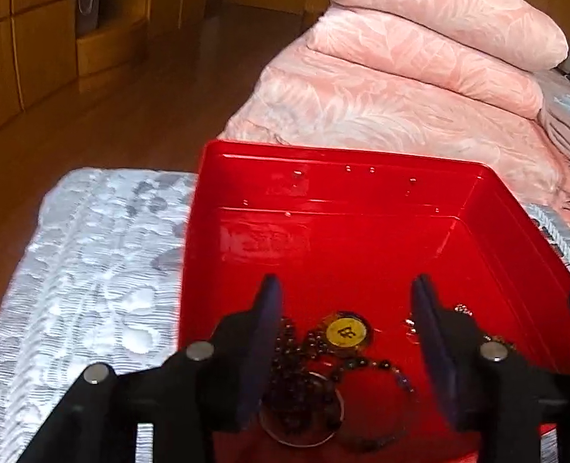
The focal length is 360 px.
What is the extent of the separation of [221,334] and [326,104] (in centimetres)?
63.7

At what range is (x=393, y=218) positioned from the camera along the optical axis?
319mm

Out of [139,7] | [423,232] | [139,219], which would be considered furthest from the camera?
[139,7]

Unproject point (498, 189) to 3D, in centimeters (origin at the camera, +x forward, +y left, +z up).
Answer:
(27.3, -18.5, 3.5)

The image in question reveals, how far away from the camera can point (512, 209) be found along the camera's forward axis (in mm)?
256

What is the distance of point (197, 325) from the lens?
0.618 feet

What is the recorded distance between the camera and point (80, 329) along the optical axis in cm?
20.4

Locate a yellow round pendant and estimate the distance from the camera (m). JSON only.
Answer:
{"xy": [345, 331], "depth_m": 0.223}

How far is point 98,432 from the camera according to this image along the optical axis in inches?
2.33

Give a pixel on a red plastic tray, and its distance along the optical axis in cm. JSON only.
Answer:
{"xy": [345, 217], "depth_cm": 31.2}

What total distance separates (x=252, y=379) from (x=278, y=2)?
4.014 metres

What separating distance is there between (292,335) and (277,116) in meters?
0.554

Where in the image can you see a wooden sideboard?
[23, 30]

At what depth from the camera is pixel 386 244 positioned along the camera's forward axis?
29.7 centimetres

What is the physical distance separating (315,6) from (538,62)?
3160 millimetres

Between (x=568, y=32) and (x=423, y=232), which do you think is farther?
(x=568, y=32)

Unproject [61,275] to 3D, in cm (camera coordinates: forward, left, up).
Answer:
(22.8, 16.6, -3.6)

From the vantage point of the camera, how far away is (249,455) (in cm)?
16.6

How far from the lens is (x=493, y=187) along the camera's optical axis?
27.9 cm
